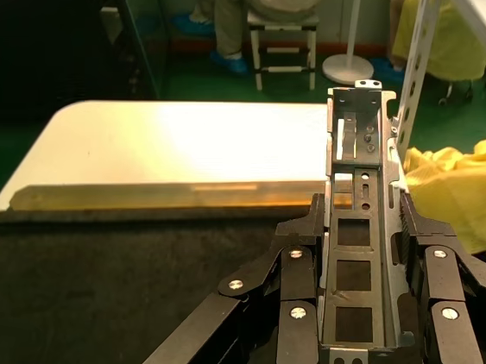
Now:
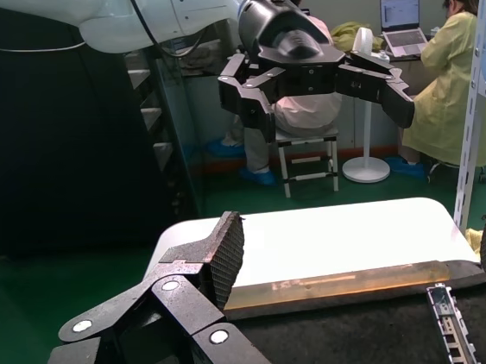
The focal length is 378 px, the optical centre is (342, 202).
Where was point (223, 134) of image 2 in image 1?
[191, 6]
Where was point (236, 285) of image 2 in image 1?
[120, 182]
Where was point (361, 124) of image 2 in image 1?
[348, 16]
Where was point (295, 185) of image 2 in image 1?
[268, 77]
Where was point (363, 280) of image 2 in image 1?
[263, 193]
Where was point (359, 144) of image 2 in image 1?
[344, 39]
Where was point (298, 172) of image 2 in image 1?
[271, 63]
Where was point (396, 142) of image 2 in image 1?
[386, 43]
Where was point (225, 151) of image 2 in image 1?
[194, 28]
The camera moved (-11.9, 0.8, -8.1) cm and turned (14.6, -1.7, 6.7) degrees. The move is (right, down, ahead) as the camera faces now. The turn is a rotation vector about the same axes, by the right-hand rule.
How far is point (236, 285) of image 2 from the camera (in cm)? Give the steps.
In image 1: (120, 182)
Lens distortion: small
Without the rotation = (120, 182) rotated by (-14.6, 1.7, -6.7) degrees = (134, 305)
Shift in x = 134 - 236 = -102 px
Pixels from centre = 134 - 342 = -208 px
Depth = (focal length × move right - pixels from centre × move ahead) / shift = (378 × (-11.9) - (-208) × (-8.1)) / (-102) = (-4498.2 - 1684.8) / (-102) = -6183 / (-102) = 60.6 cm
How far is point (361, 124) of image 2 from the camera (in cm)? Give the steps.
In image 1: (348, 16)
Lens distortion: small
Without the rotation = (348, 16) rotated by (-14.6, 1.7, -6.7) degrees = (344, 124)
Shift in x = 344 - 361 = -17 px
Pixels from centre = 344 - 342 = 2 px
Depth = (focal length × move right - pixels from centre × move ahead) / shift = (378 × (-11.9) - 2 × (-8.1)) / (-17) = (-4498.2 - (-16.2)) / (-17) = -4482 / (-17) = 263.6 cm
